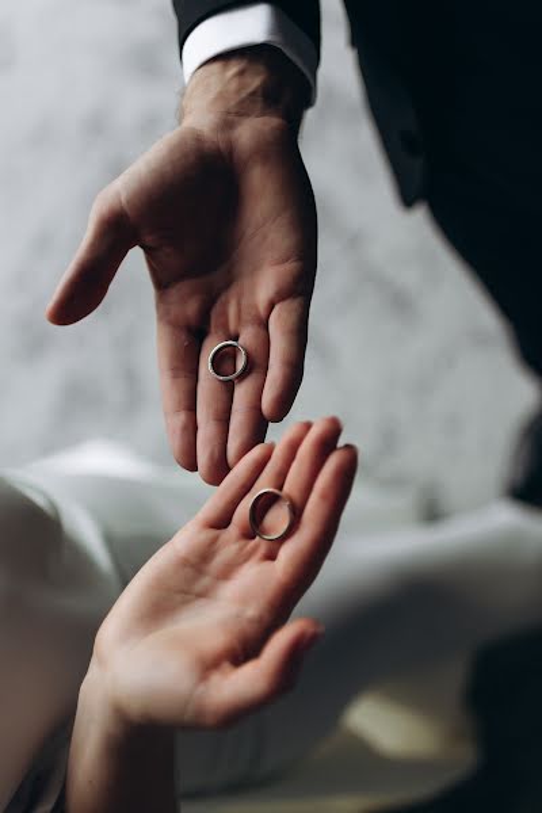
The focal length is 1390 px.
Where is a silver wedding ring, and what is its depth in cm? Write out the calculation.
Position in the image: (255, 516)
Edges: (268, 488), (273, 541)
Apparent size = sqrt((273 - 268)^2 + (541 - 488)^2) = 53 px
Physical size ≈ 2.1 cm
Depth = focal length * physical size / apparent size = 1390 * 2.1 / 53 = 55.1 cm
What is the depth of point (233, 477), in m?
0.555
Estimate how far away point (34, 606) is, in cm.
58.7
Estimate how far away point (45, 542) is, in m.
0.606
